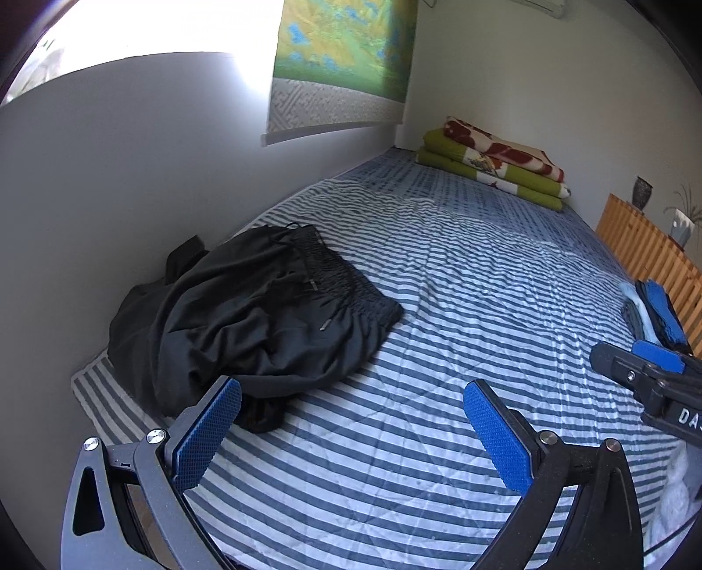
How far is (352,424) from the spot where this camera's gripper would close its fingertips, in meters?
0.200

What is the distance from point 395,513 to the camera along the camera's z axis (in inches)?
8.47

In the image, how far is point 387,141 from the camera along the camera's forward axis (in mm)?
1542

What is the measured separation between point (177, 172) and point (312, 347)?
0.402m

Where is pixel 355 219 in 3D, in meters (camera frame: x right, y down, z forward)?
(0.009, -0.210, 0.694)

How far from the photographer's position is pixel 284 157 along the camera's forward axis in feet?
2.180

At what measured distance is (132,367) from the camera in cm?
26.4

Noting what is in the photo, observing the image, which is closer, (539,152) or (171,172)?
(171,172)

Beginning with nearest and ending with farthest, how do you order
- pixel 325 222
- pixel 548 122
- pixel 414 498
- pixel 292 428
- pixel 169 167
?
pixel 414 498
pixel 292 428
pixel 169 167
pixel 325 222
pixel 548 122

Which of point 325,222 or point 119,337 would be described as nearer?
point 119,337

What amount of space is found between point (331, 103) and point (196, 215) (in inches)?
22.00

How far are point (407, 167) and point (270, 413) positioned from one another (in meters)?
1.344

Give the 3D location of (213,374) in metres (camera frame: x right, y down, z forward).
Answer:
(-0.141, 0.076, 0.242)

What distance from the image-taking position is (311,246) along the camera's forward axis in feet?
1.659

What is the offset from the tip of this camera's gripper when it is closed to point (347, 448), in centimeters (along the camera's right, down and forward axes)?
(-0.4, 13.4, 14.2)

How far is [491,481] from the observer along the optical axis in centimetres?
23.7

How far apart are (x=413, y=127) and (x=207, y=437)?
2.049 meters

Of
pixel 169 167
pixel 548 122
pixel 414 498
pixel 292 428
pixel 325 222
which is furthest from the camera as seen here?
pixel 548 122

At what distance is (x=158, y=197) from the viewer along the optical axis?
363mm

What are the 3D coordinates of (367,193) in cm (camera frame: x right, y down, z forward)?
(5.2, -34.7, 83.7)

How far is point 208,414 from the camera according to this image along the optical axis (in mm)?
78

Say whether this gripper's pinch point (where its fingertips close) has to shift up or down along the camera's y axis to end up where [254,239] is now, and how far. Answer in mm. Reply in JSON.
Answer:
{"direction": "up", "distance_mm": 143}

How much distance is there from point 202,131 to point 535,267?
33.32 inches

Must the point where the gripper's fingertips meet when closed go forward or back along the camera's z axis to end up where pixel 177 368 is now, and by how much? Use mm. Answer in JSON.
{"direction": "forward", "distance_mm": 81}

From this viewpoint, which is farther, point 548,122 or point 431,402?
point 548,122

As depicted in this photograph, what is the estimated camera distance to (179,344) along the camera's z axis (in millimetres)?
221

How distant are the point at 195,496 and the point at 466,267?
0.631 meters
